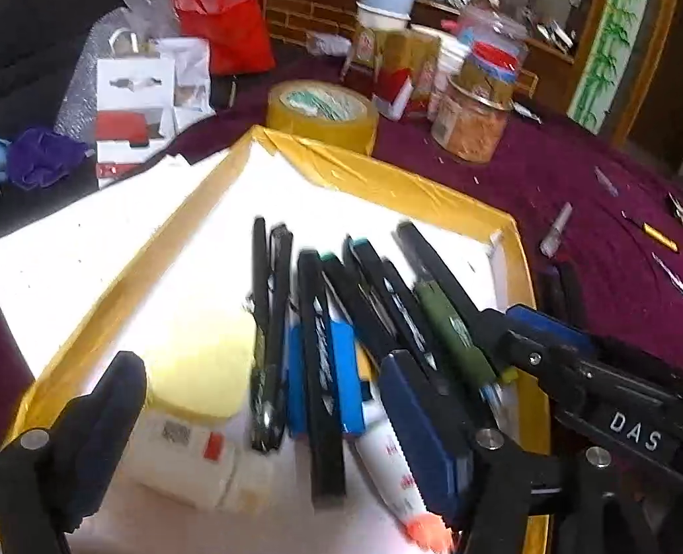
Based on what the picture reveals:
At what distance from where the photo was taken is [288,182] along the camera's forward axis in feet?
1.05

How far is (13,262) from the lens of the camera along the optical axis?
7.60 inches

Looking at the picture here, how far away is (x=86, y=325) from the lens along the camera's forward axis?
150mm

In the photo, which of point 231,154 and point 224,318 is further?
point 231,154

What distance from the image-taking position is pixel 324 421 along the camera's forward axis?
166 millimetres

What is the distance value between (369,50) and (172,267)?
15.43 inches

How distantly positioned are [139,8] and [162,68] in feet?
1.46

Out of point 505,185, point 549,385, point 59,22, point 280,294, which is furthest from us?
point 59,22

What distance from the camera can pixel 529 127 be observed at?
61.5 cm

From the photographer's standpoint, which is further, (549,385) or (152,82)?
(152,82)

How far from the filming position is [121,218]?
0.24 meters

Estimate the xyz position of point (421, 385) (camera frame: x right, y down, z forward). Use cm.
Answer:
(2.1, 2.7, 9.9)

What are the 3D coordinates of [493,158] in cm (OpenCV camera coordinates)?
(19.7, -14.3, 47.7)

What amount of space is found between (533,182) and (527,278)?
0.849 feet

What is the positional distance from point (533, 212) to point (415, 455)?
0.40 meters

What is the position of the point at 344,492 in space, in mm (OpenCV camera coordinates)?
(4, 86, 148)

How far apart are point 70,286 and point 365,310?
17.4 cm

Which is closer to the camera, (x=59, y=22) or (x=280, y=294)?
(x=280, y=294)

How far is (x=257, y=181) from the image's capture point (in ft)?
1.02

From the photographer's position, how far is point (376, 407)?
0.21 metres

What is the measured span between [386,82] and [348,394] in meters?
0.39

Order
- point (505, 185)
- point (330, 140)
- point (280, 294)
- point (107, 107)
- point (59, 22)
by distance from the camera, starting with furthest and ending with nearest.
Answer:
point (59, 22) > point (107, 107) > point (505, 185) > point (330, 140) > point (280, 294)

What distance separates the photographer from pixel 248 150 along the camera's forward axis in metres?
0.30
